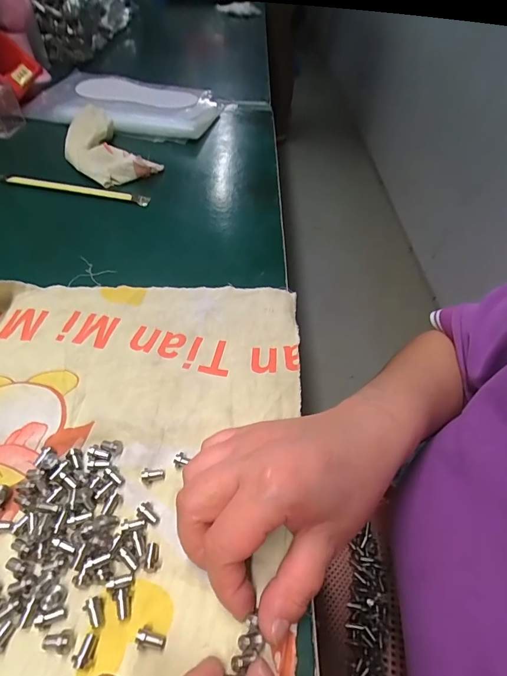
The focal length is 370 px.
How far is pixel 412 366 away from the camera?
0.300m

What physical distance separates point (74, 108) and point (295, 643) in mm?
736

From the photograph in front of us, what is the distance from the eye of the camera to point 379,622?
1.156 feet

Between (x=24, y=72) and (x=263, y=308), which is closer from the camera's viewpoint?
(x=263, y=308)

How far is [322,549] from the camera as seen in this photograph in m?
0.187

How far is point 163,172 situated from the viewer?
1.690 ft

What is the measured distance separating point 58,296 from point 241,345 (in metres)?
0.180

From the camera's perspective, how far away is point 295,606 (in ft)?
0.589

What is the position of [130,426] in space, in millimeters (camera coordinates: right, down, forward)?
(-84, 61, 256)

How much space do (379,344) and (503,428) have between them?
5.778ft

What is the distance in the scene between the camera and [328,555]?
0.188 metres

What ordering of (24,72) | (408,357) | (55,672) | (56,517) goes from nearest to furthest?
(55,672) < (56,517) < (408,357) < (24,72)

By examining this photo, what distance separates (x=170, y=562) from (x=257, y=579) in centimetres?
4.9

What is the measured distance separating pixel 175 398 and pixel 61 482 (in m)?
0.088

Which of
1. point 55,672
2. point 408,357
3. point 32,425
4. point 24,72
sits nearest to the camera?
point 55,672

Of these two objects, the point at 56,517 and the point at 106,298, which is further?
the point at 106,298

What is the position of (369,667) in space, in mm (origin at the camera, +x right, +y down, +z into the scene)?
(106, 299, 339)

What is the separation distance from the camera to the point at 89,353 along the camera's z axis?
0.990ft

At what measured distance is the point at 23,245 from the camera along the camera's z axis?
534 mm

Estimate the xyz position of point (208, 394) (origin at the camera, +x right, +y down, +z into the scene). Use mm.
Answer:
(-33, 42, 276)

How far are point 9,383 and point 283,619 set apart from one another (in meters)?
0.246

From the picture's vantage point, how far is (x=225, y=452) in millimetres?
210
